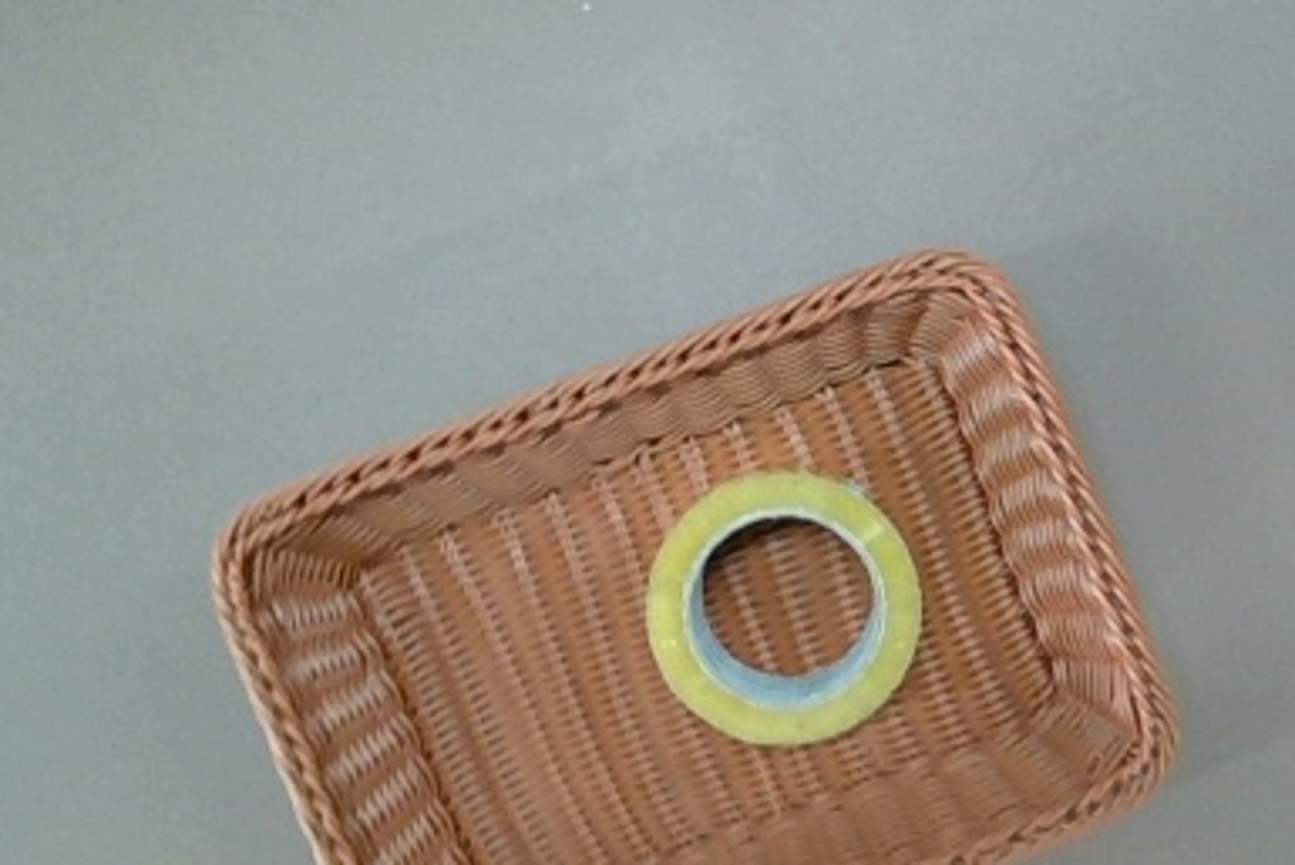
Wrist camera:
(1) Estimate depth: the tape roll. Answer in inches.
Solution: 20.7 inches
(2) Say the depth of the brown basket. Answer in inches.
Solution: 22.6 inches
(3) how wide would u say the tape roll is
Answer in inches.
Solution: 4.3 inches
